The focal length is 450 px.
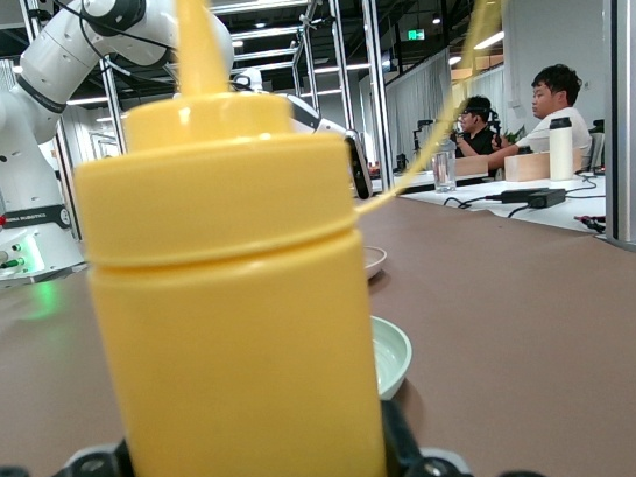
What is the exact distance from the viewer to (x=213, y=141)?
0.271 ft

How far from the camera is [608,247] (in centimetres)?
59.3

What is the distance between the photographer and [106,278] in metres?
0.088

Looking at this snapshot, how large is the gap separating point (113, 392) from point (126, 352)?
0.318 m

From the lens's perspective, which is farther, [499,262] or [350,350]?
[499,262]

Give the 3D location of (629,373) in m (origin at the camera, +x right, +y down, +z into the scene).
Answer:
(0.201, 0.087, 0.289)

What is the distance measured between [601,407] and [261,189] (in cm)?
26.9

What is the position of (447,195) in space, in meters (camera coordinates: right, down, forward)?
(0.434, -0.143, 1.522)

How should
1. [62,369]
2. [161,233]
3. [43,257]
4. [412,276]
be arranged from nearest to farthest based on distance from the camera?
[161,233] < [62,369] < [412,276] < [43,257]

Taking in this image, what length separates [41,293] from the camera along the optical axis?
80.0 cm

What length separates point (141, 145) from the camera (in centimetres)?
8.9

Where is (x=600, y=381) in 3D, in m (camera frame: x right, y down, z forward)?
(0.179, 0.091, 0.284)

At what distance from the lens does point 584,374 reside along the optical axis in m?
0.294

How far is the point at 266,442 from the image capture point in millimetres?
88

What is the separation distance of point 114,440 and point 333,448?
0.255m

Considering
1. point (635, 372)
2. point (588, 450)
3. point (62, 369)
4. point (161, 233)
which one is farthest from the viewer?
point (62, 369)

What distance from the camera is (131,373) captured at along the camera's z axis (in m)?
0.091

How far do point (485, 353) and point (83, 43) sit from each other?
91.7 centimetres

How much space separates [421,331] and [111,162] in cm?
36.1

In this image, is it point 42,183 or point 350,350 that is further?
point 42,183

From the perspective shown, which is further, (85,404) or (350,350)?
(85,404)

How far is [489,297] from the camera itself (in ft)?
1.533

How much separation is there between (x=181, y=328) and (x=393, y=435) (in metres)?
0.075
